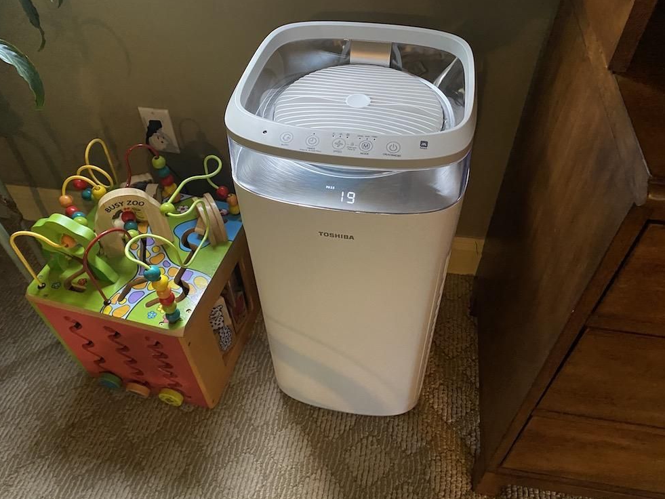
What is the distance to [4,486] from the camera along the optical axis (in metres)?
1.07

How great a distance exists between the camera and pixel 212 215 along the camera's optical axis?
3.48 ft

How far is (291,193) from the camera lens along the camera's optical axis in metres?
0.75

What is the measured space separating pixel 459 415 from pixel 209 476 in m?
0.55

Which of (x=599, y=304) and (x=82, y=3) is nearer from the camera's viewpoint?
(x=599, y=304)

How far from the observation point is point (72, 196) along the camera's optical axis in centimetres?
148

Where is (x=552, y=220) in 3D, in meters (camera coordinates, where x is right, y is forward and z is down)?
(0.30, 0.71, -0.04)

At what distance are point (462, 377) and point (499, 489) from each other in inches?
10.3

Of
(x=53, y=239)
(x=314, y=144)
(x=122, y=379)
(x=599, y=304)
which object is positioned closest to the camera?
(x=599, y=304)

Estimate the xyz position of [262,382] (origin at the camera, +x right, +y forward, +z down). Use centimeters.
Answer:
(-16, 123, 31)

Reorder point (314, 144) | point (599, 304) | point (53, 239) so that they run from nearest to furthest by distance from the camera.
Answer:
point (599, 304) → point (314, 144) → point (53, 239)

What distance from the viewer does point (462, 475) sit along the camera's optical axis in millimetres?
1074

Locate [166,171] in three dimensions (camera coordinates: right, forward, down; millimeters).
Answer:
(-373, 1188, -174)

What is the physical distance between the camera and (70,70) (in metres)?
1.20

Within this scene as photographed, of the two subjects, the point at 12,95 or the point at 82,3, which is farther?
the point at 12,95

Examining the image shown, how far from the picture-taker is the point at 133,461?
1.11 m

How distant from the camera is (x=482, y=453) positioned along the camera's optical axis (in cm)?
100

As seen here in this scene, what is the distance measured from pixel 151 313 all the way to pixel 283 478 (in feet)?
1.41

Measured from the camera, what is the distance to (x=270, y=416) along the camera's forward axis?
1.17m

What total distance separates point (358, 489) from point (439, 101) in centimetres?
76

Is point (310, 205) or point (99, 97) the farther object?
point (99, 97)

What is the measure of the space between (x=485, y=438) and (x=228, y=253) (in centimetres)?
63

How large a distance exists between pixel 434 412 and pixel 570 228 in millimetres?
665
